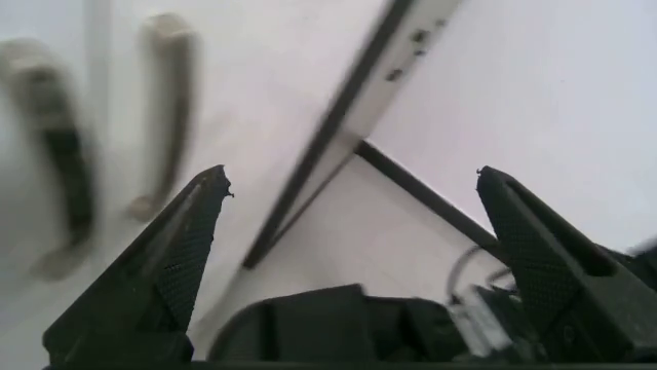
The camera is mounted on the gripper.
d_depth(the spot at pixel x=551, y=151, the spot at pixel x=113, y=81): 109 centimeters
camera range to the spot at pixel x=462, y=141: 133 centimeters
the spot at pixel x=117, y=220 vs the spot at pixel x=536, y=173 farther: the spot at pixel x=536, y=173
